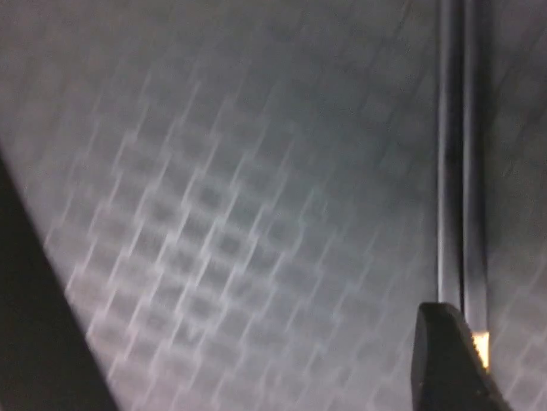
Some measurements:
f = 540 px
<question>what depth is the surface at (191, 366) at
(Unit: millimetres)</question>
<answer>176 millimetres.</answer>
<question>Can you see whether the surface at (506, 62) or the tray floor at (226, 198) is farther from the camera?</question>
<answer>The tray floor at (226, 198).</answer>
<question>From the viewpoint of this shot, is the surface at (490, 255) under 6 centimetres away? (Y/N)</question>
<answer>N.</answer>
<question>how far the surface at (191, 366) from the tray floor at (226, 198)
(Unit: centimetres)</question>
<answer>6 centimetres.</answer>
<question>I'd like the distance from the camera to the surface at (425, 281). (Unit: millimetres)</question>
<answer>158 millimetres.</answer>
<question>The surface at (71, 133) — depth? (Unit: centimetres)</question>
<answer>17 centimetres.</answer>
